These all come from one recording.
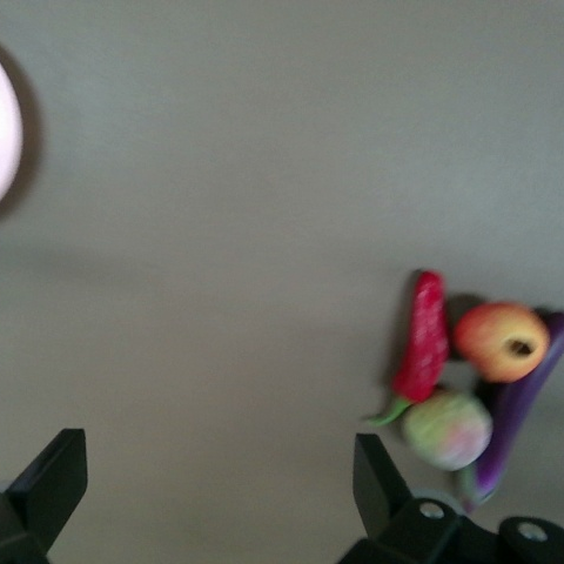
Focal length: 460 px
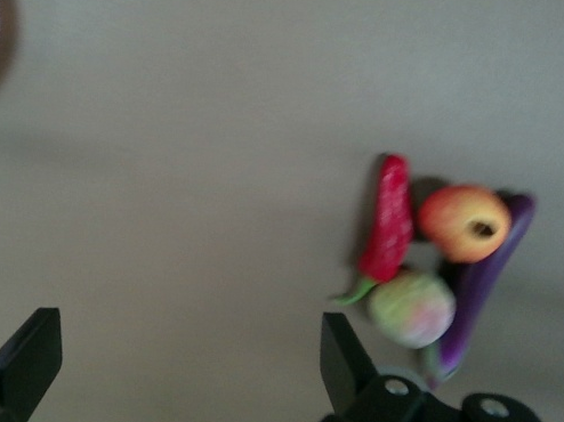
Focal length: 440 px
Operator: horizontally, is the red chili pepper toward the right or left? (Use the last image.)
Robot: right
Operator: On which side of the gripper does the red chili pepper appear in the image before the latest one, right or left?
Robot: right
